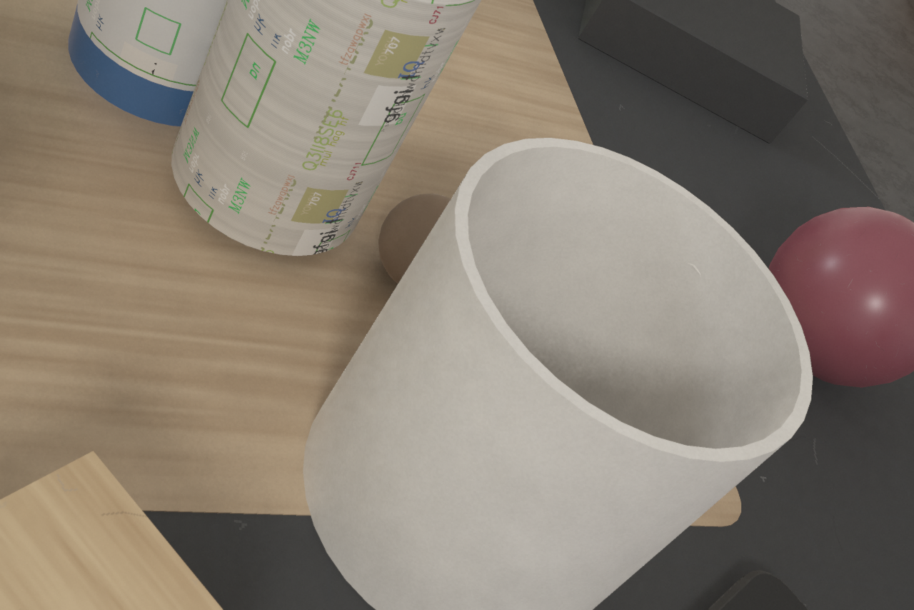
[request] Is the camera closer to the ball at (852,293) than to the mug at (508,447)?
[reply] no
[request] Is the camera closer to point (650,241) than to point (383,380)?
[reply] no
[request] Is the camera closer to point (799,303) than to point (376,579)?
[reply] no
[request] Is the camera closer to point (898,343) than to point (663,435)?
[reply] no
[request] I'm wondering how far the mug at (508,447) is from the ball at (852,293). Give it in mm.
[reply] 196 mm
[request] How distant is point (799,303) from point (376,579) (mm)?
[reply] 194 mm
